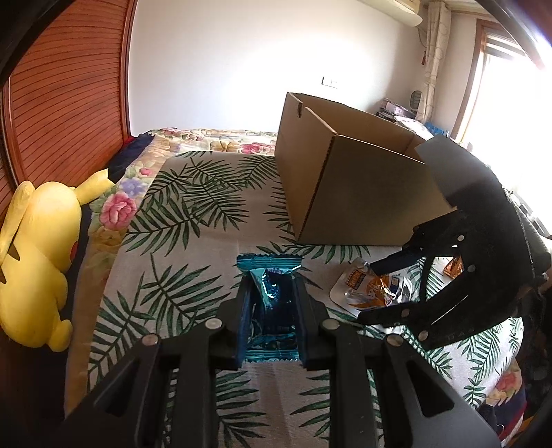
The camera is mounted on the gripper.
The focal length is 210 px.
What's the depth to the shiny teal-blue snack packet seen at (272, 293)?
a: 10.8 cm b: 17.7 cm c: 29.0 cm

a: 10.8 cm

Please tell me the depth of the spot at (245, 377) as seen from the camera.
a: 11.9 cm b: 109.5 cm c: 25.0 cm d: 52.3 cm

a: 11.9 cm

The leafy bed cover seen at (180, 220) and the spot at (285, 180): which one is nearer to the camera?
a: the spot at (285, 180) b: the leafy bed cover seen at (180, 220)

b: the leafy bed cover seen at (180, 220)

Would the open cardboard box seen at (348, 186) be more than 9 cm from the camera in this shot?
a: Yes b: No

a: Yes

